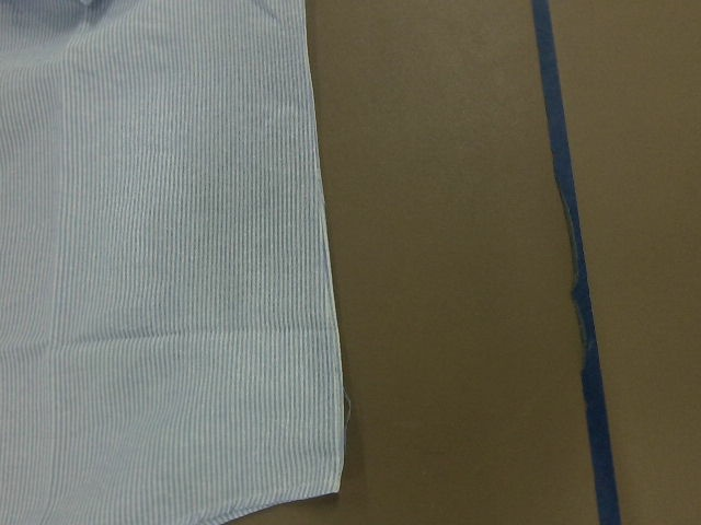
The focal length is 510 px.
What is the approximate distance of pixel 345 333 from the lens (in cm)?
27.3

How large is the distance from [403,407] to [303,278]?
0.087 metres

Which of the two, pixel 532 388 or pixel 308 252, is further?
pixel 308 252

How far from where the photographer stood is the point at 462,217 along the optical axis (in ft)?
0.917

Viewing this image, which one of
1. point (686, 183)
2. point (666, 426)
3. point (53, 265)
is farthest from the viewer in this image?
point (53, 265)

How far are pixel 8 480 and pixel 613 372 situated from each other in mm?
322

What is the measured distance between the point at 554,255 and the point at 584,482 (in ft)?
0.375

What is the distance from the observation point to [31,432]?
274mm

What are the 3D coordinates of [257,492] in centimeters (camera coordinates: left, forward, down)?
(4.7, 25.7, 11.8)

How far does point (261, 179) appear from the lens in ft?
0.964

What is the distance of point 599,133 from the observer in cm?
28.1

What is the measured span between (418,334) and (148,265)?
15.7 centimetres

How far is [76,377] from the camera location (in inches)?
11.00

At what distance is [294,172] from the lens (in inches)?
11.53

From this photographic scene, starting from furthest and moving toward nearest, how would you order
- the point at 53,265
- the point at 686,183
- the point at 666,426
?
the point at 53,265, the point at 686,183, the point at 666,426

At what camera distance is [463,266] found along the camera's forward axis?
274mm

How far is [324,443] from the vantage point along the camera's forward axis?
25.8 centimetres

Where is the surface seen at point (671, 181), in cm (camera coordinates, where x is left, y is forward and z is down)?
(-17.3, 27.2, -4.3)

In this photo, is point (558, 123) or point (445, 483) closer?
point (445, 483)

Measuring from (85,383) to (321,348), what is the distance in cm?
13.2

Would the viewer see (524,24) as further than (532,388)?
Yes

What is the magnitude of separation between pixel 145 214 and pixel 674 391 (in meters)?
0.299

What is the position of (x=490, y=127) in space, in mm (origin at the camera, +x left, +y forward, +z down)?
(-79, 288, -76)
